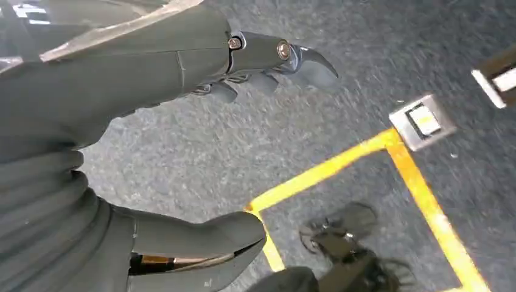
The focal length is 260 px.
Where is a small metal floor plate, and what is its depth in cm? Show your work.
Pixel: (421, 121)
Edge pixels: (410, 102), (434, 142)
Apparent span = √((434 − 410)² + (142 − 102)²) = 47 px
Physical span ≈ 12.2 cm
Distance = focal length × physical span / apparent span = 260 × 12.2 / 47 = 67.5 cm
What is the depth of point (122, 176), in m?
1.22
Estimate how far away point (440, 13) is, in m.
0.68
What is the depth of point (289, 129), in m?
0.86
